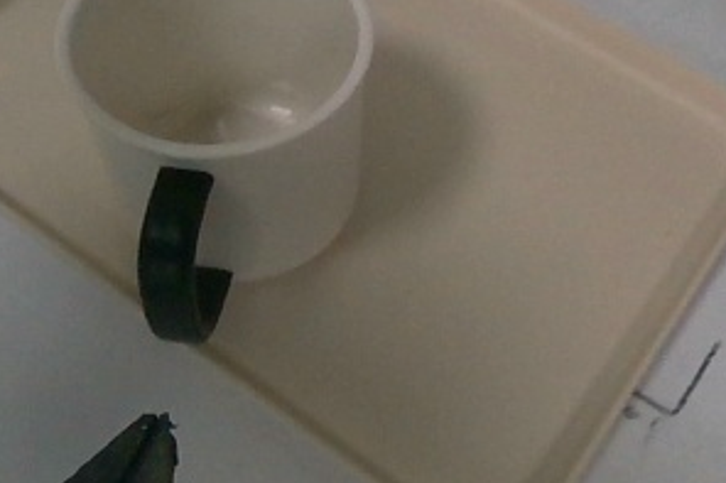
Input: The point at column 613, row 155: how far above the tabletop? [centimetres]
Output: 0.0 cm
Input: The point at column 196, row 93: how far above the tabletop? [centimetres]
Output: 1.7 cm
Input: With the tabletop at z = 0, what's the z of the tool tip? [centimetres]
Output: 22.1 cm
